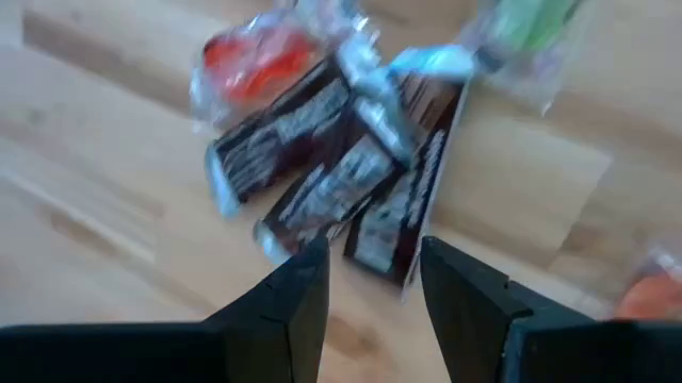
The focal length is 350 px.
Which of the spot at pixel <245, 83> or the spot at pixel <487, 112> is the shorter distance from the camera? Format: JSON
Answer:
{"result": "spot at pixel <487, 112>"}
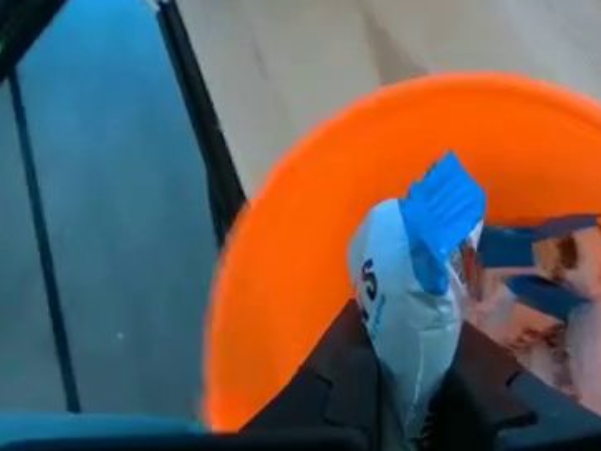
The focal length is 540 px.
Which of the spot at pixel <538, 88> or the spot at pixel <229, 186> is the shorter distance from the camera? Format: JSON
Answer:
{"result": "spot at pixel <538, 88>"}
